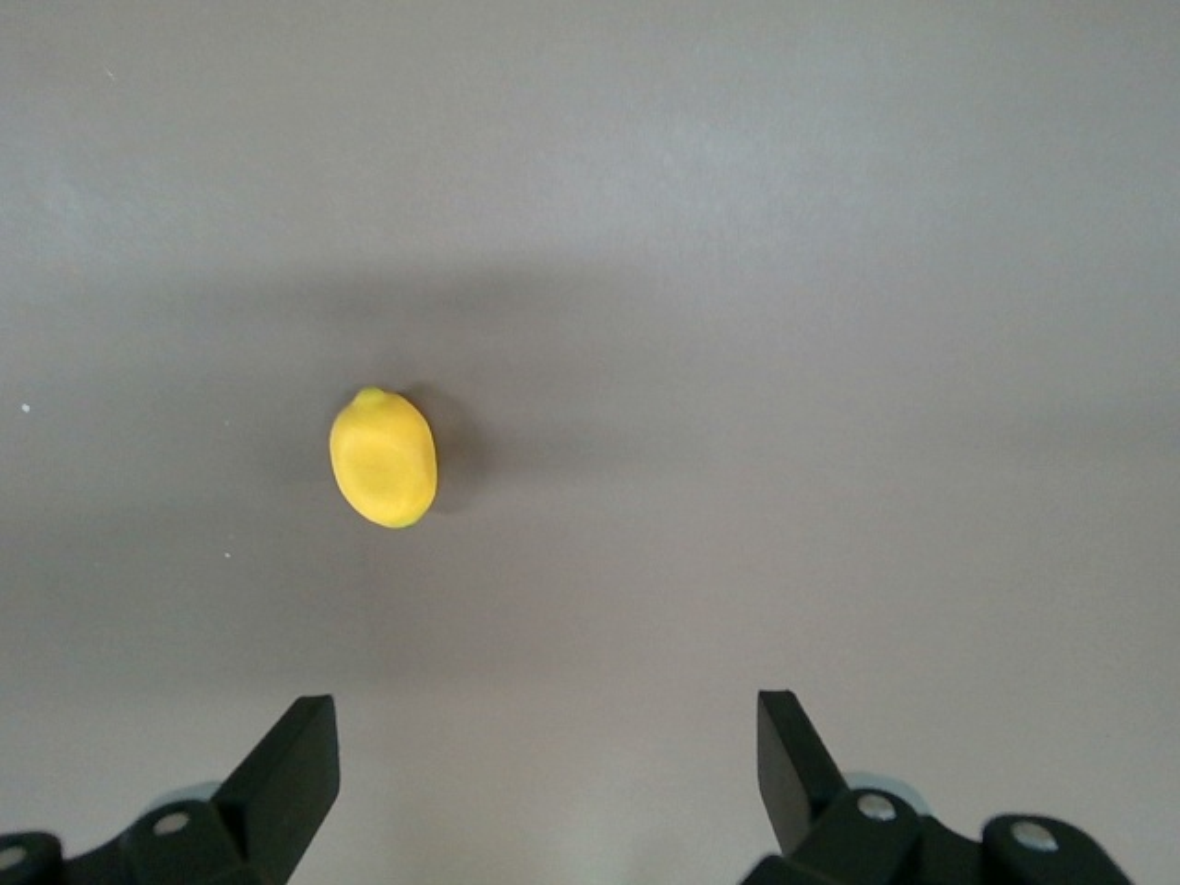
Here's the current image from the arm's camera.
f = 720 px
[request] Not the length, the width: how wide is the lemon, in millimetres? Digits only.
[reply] 62
